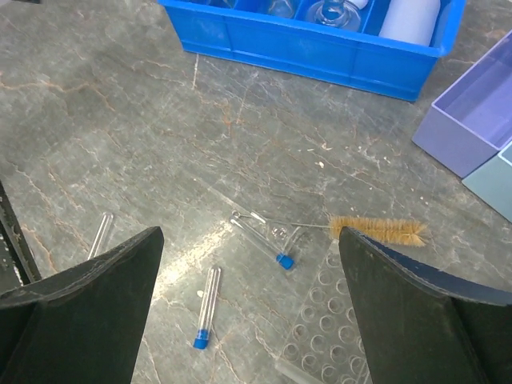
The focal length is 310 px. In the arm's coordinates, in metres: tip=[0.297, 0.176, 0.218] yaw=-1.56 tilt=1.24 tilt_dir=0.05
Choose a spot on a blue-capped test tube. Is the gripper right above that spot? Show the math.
Blue-capped test tube: pixel (214, 274)
Spot straight below the gripper: (273, 281)
Offset right in the picture ≈ -0.065 m
Offset up in the picture ≈ 0.009 m
Picture right, in the arm's axes = (cos(yaw), sin(yaw)) = (cos(-1.56), sin(-1.56)) = (0.011, -1.000)
Picture up, in the arm's axes = (-sin(yaw), cos(yaw)) = (1.000, 0.011)
Move = offset right · picture right + offset up · picture up = -0.065 · (0.011, -1.000) + 0.009 · (1.000, 0.011) = (0.008, 0.065) m
Target = tip + move = (0.297, 0.176) + (0.008, 0.065) = (0.305, 0.241) m
Length of the move = √(0.008² + 0.065²) = 0.065 m
Lined up (within 0.02 m)? 0.065 ≥ 0.02, so no
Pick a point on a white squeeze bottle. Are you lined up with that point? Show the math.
White squeeze bottle: pixel (410, 22)
Spot straight below the gripper: (273, 281)
Offset right in the picture ≈ 0.172 m
Offset up in the picture ≈ 0.282 m
Picture right, in the arm's axes = (cos(yaw), sin(yaw)) = (cos(-1.56), sin(-1.56)) = (0.011, -1.000)
Picture up, in the arm's axes = (-sin(yaw), cos(yaw)) = (1.000, 0.011)
Move = offset right · picture right + offset up · picture up = 0.172 · (0.011, -1.000) + 0.282 · (1.000, 0.011) = (0.284, -0.169) m
Target = tip + move = (0.297, 0.176) + (0.284, -0.169) = (0.581, 0.007) m
Length of the move = √(0.284² + (-0.169)²) = 0.330 m
Lined up (within 0.02 m)? 0.330 ≥ 0.02, so no
